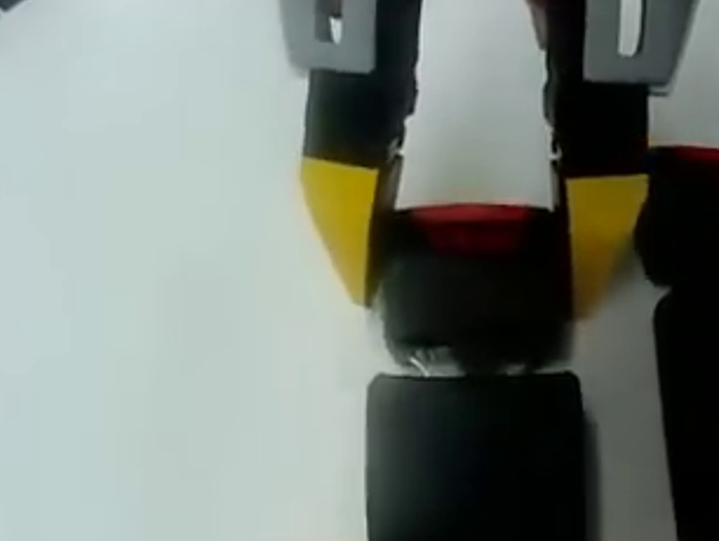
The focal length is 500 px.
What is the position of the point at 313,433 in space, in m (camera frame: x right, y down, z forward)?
(-0.015, 0.048, 0.142)

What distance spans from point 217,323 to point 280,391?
1.39 inches

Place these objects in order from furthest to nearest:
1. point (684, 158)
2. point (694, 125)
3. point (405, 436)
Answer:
point (694, 125) → point (684, 158) → point (405, 436)

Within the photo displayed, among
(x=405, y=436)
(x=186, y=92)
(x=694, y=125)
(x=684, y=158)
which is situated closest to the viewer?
(x=405, y=436)

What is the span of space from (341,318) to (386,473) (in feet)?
0.22

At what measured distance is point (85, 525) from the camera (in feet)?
0.46

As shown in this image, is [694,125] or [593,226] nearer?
[593,226]

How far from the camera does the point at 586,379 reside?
0.432ft

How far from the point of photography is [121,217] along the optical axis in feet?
0.67

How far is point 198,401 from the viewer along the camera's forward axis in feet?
0.51

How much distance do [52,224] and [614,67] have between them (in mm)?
244

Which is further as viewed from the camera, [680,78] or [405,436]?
[680,78]

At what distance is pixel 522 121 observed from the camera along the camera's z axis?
185 mm

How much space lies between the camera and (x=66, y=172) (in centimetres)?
23.4

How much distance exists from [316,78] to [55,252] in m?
0.16

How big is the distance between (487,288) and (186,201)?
5.23 inches

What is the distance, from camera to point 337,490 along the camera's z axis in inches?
5.22

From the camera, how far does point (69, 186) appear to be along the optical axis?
8.93 inches

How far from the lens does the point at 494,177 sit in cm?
17.3

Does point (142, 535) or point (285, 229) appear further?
point (285, 229)

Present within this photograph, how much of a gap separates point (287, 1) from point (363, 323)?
0.10 m

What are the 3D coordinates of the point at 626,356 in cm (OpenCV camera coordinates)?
(7.9, 2.5, 13.3)

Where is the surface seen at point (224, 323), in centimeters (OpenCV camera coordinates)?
(-4.7, 1.7, 16.6)
